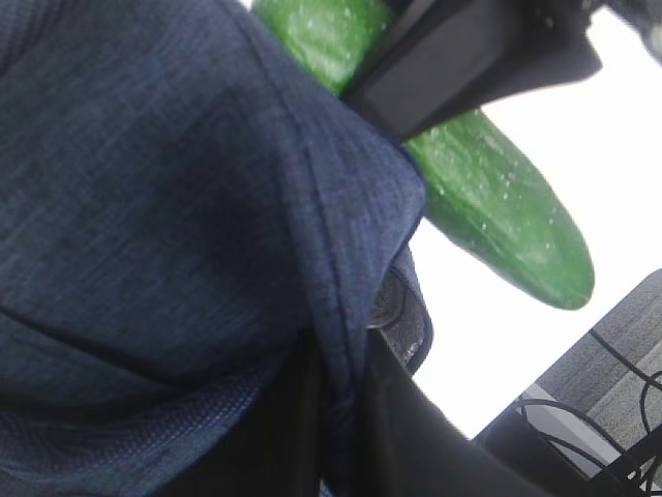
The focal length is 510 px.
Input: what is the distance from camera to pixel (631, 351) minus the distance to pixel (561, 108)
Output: 98.0 cm.
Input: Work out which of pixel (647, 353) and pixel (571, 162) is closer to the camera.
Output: Pixel (571, 162).
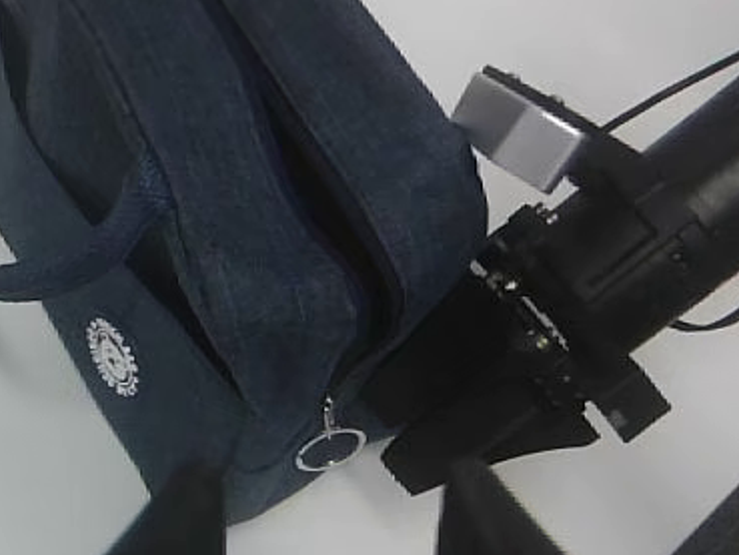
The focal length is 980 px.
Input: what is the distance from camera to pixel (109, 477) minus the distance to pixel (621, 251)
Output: 11.0 cm.
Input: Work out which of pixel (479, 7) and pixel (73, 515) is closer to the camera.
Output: Pixel (73, 515).
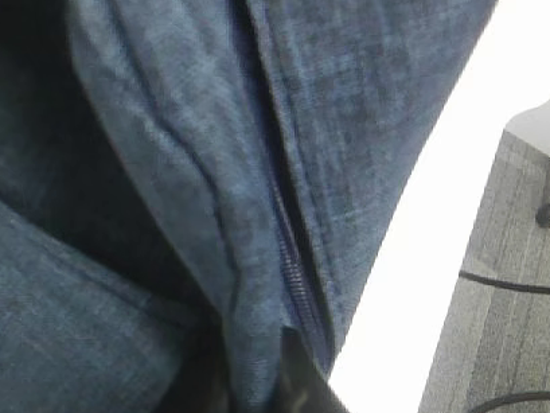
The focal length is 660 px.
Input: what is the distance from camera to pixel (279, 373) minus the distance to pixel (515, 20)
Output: -32.3 cm.
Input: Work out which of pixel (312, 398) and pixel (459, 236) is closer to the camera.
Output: Pixel (312, 398).
